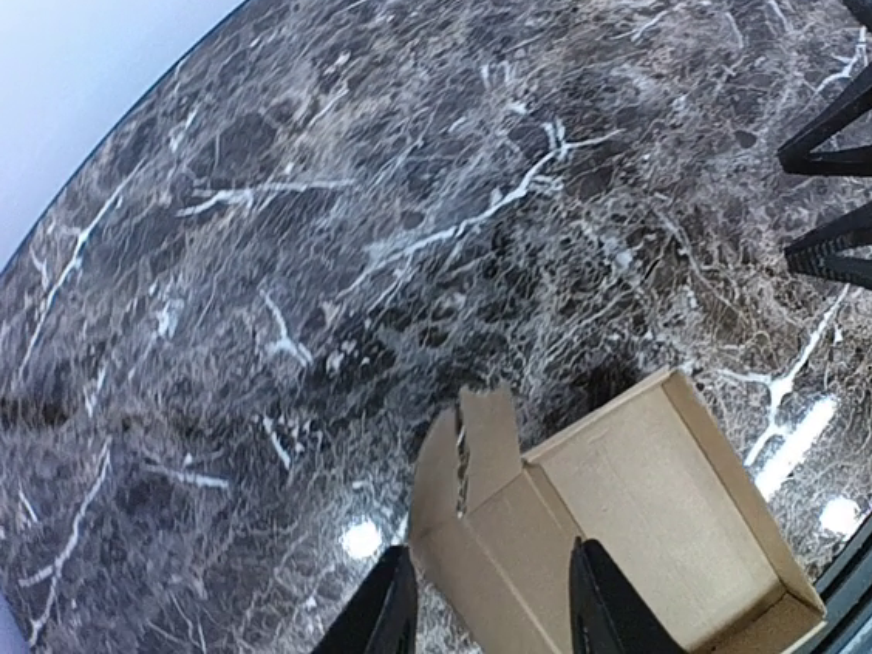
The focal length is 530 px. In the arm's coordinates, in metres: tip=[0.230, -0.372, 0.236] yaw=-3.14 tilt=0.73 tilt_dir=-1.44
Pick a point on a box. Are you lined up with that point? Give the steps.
Box: pixel (643, 476)
Spot straight below the gripper: (529, 496)
Error right in the picture ≈ 0.066 m
Error up in the picture ≈ 0.002 m
Picture right, in the arm's axes = (cos(yaw), sin(yaw)) = (cos(-3.14), sin(-3.14)) = (-1.000, -0.002)
Picture up, in the arm's axes = (-sin(yaw), cos(yaw)) = (0.002, -1.000)
Move = error right × picture right + error up × picture up = 0.066 × (-1.000, -0.002) + 0.002 × (0.002, -1.000) = (-0.066, -0.002) m
Target = tip + move = (0.230, -0.372) + (-0.066, -0.002) = (0.164, -0.374) m
Length of the move = √((-0.066)² + (-0.002)²) = 0.066 m
Lined up (within 0.02 m)? 0.066 ≥ 0.02, so no
